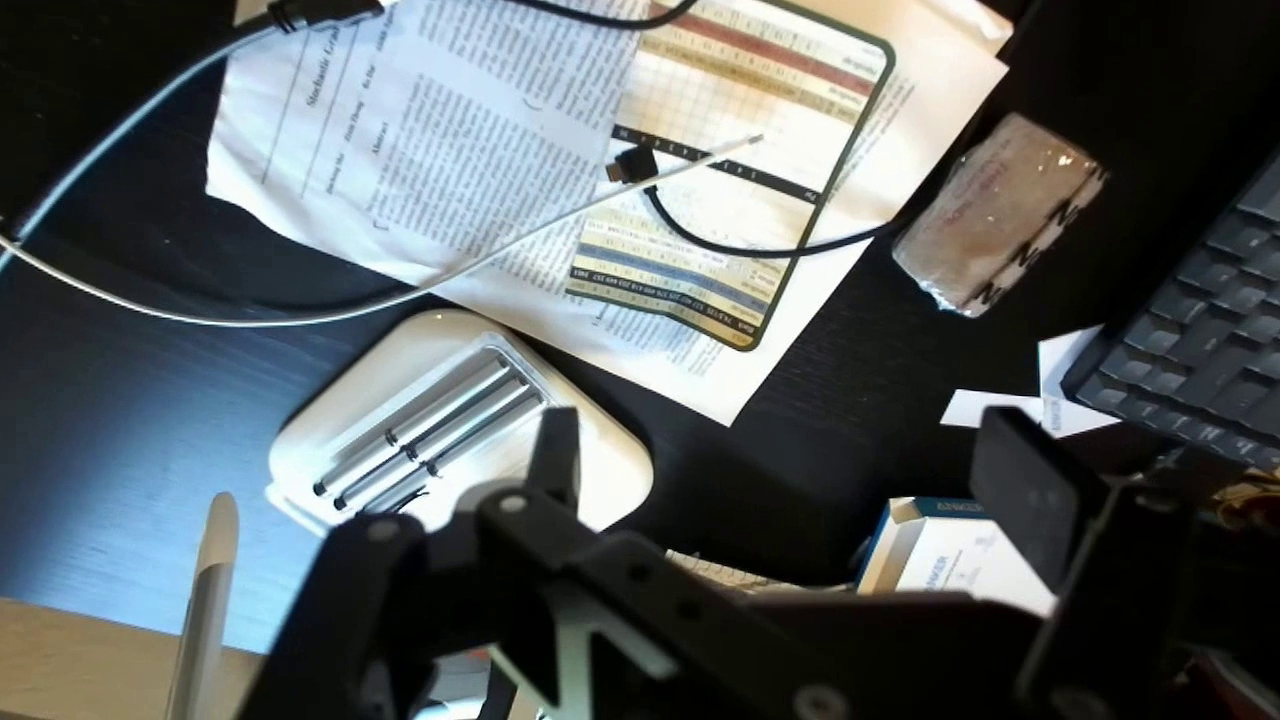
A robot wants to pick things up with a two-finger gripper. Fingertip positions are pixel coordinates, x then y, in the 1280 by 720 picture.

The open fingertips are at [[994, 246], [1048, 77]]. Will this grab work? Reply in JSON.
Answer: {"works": false, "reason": "finger_hits_object"}

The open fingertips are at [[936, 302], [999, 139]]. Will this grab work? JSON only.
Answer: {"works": false, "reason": "slips"}

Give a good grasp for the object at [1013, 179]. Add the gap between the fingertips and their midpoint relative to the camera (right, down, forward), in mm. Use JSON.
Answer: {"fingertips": [[910, 286], [1049, 114]], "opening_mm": 90, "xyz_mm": [146, -69, 325]}

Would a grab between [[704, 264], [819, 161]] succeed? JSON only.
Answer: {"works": true}

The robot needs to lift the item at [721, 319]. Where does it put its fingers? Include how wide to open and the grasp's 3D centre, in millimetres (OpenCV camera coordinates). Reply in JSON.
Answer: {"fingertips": [[699, 268], [748, 207]], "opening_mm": 37, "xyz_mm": [36, -57, 342]}

